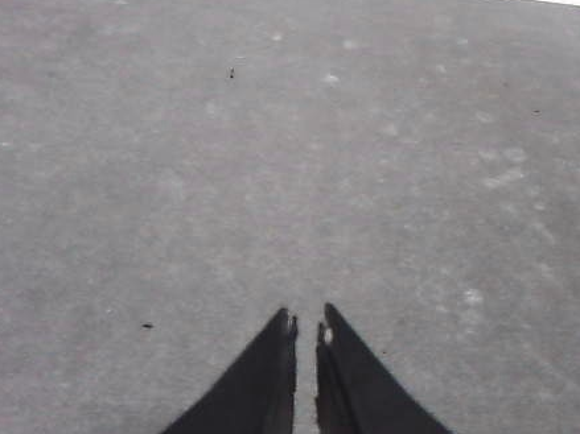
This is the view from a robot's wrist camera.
Query: checking depth order, point x=168, y=269 or point x=249, y=424 nearer the camera?
Result: point x=249, y=424
Query: checking depth order, point x=481, y=297 or point x=333, y=58 nearer the camera?
Result: point x=481, y=297
Query: checking depth order, point x=382, y=335 or point x=411, y=430 nearer the camera?
Result: point x=411, y=430
